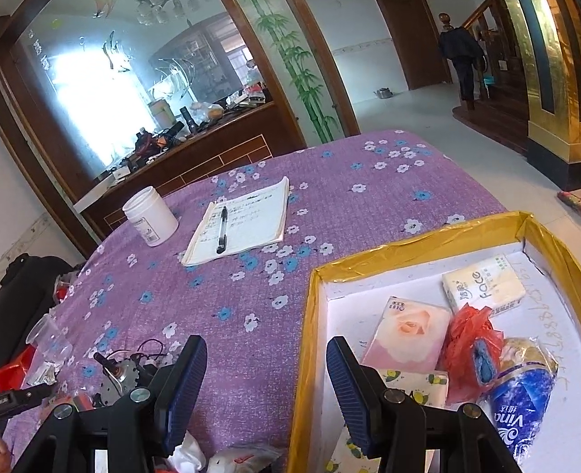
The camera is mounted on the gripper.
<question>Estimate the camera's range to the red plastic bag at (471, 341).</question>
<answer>12.8 centimeters</answer>
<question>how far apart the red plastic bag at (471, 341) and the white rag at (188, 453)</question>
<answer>20.7 centimeters</answer>
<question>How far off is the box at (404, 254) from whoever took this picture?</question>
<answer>23.3 centimeters</answer>
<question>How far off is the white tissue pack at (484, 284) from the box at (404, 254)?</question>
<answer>7.9 centimeters</answer>
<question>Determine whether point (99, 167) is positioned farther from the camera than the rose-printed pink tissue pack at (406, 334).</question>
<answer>yes</answer>
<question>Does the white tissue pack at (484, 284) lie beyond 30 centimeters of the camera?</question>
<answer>no</answer>
